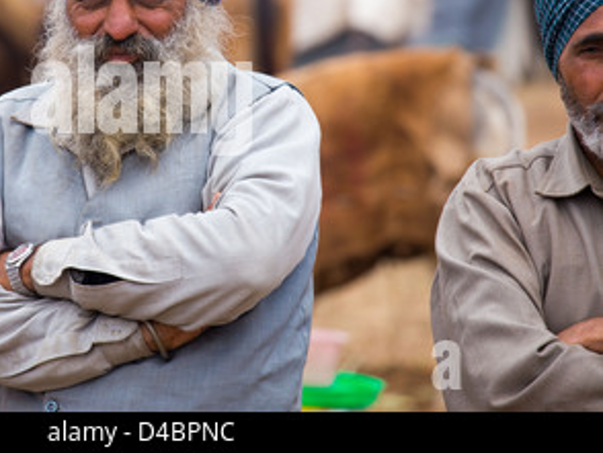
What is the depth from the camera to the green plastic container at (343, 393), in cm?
653.1
